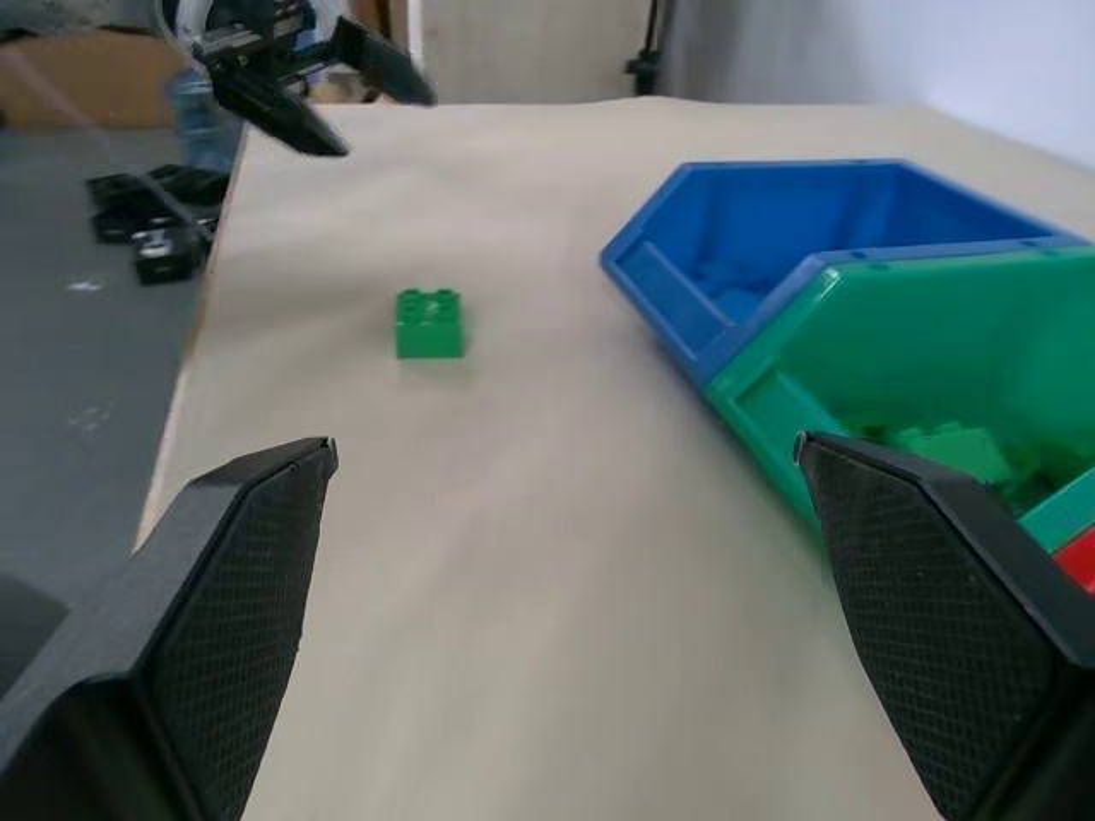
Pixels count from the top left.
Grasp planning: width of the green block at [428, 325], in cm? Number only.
3.0
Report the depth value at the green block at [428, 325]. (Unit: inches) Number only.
11.9
